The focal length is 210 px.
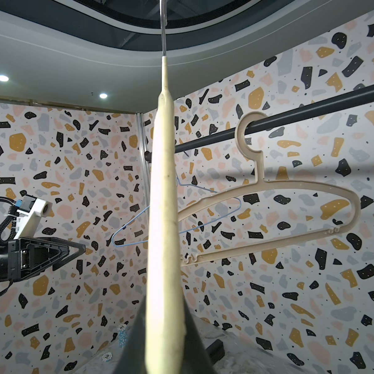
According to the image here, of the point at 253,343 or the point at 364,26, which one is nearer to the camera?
the point at 364,26

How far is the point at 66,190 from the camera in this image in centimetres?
80.7

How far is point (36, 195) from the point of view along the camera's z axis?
2.372 feet

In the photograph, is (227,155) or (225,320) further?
(225,320)

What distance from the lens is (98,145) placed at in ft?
3.011

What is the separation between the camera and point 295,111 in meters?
0.328

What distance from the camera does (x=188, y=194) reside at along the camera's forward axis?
95.5 centimetres

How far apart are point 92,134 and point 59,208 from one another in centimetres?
33.7

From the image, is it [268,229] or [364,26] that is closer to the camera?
[364,26]

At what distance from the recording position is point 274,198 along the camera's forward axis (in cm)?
73.6

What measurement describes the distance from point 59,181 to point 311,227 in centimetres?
90.2

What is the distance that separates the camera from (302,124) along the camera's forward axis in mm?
670

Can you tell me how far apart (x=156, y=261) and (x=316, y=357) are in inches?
35.23

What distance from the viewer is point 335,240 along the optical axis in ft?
2.123

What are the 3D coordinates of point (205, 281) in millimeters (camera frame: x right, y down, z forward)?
(78, 391, 946)

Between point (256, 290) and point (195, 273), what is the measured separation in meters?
0.278

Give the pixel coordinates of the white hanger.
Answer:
[164, 227]

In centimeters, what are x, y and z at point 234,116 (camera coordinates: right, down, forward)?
(16.9, -24.4, 79.3)
